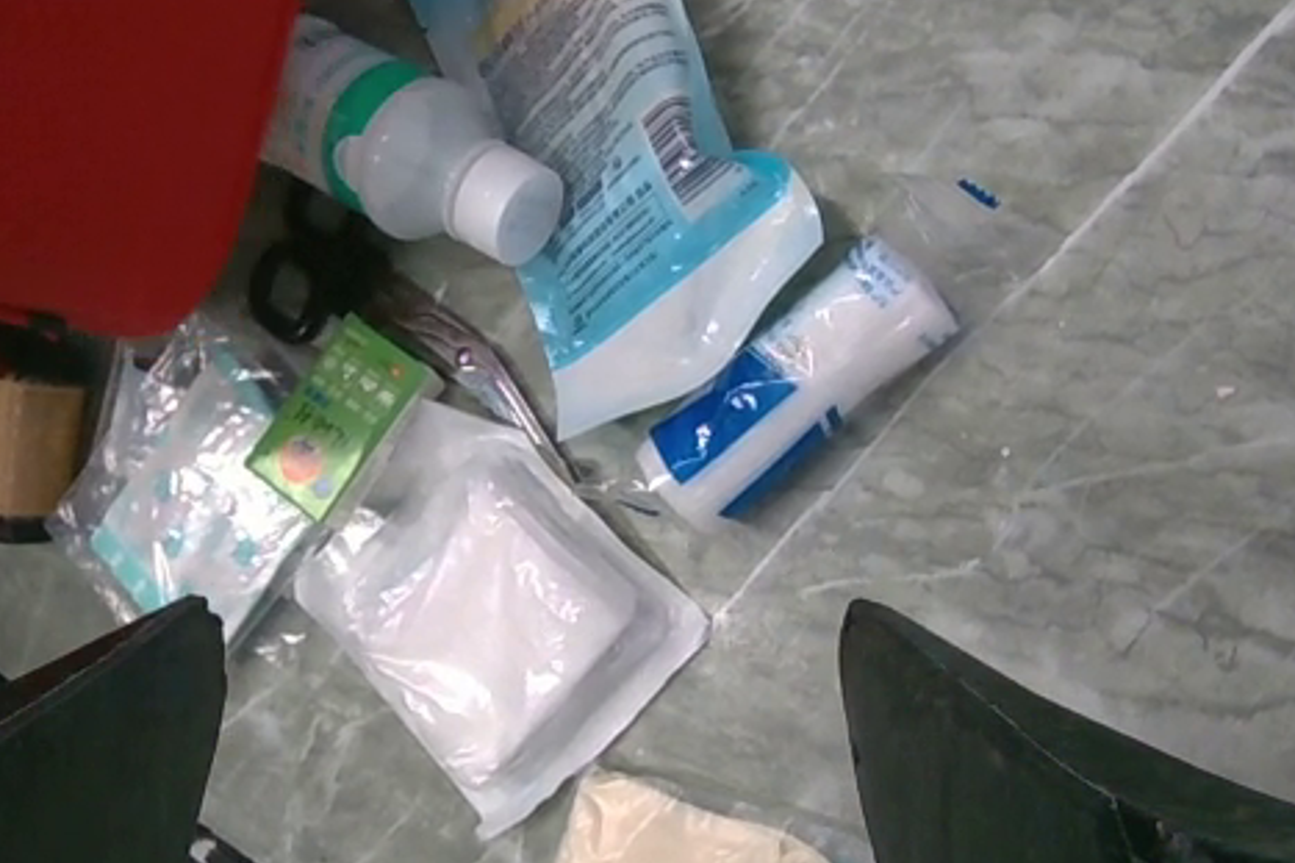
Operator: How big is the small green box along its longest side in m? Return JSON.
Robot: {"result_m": 0.057}
